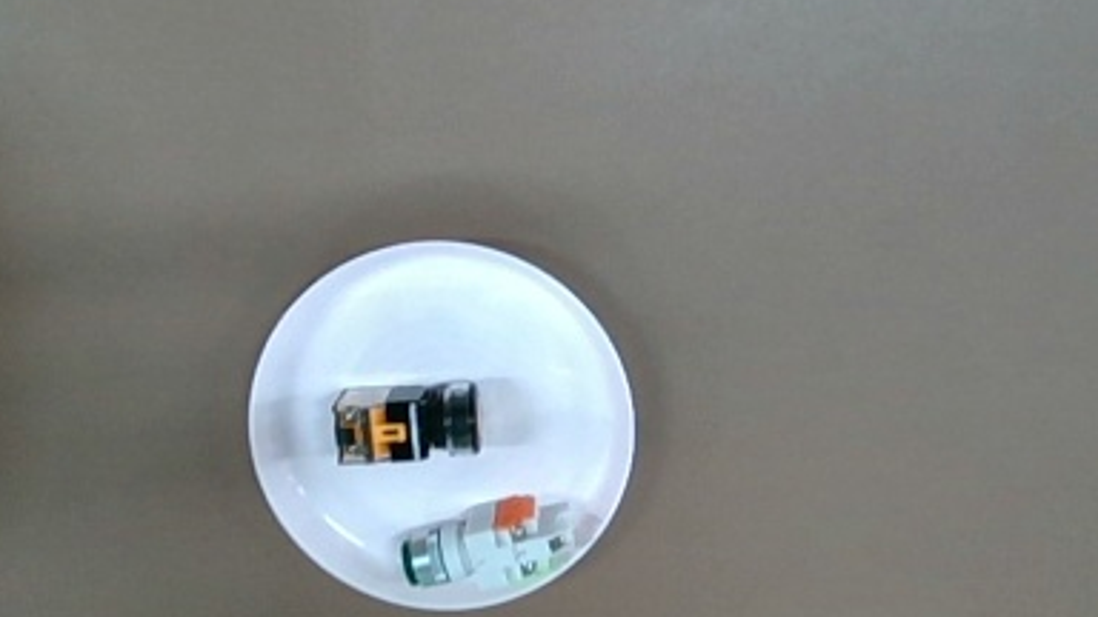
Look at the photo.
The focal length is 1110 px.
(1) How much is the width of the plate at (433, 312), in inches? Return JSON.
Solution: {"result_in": 7.2}
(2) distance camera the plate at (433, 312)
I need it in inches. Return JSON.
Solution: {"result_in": 20.9}
